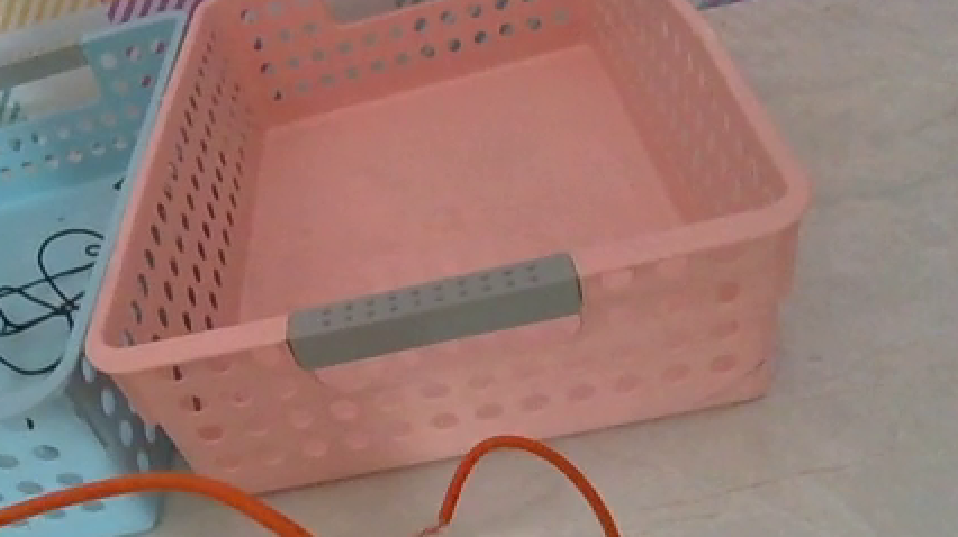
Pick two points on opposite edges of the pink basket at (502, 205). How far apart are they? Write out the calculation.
Actual span: about 21.0 cm
Edge pixels: (114, 250), (770, 125)
Apparent span = sqrt((770 - 114)^2 + (250 - 125)^2) = 668 px
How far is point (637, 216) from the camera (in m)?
0.364
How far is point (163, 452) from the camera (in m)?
0.322
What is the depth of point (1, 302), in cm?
45.5
